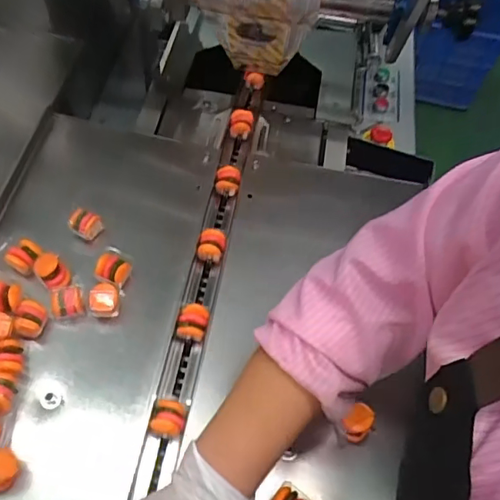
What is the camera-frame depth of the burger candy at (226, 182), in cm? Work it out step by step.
Opposite edges: (228, 164), (228, 196)
True span parallel to the image plane ≈ 4.1 cm
Span in the image = 196 - 164 = 32 px
Focal length ≈ 520 px
Distance from the camera = focal length * true span / span in the image = 520 * 4.1 / 32 = 66.6 cm
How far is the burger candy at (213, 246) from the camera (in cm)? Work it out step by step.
Opposite edges: (216, 228), (208, 262)
True span parallel to the image plane ≈ 4.2 cm
Span in the image = sqrt((216 - 208)^2 + (262 - 228)^2) = 35 px
Distance from the camera = focal length * true span / span in the image = 520 * 4.2 / 35 = 62.4 cm
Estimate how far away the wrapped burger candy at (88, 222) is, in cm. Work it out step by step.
Opposite edges: (70, 214), (101, 233)
True span parallel to the image plane ≈ 4.1 cm
Span in the image = sqrt((101 - 70)^2 + (233 - 214)^2) = 36 px
Distance from the camera = focal length * true span / span in the image = 520 * 4.1 / 36 = 59.2 cm
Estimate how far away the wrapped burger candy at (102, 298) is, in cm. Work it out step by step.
Opposite edges: (104, 282), (104, 318)
True span parallel to the image plane ≈ 3.8 cm
Span in the image = 318 - 282 = 36 px
Distance from the camera = focal length * true span / span in the image = 520 * 3.8 / 36 = 54.9 cm
